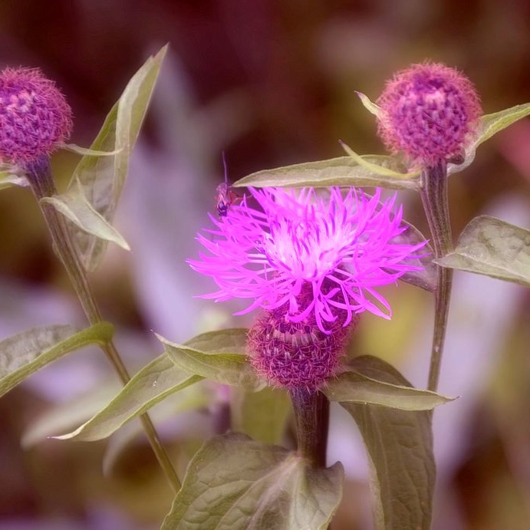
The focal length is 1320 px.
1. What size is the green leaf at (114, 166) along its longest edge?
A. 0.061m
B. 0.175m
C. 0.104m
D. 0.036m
D.
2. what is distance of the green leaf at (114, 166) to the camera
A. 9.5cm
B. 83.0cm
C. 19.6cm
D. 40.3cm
C.
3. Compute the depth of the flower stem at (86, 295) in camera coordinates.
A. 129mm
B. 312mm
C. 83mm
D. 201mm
D.
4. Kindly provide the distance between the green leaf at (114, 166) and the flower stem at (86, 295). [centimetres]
2.1cm
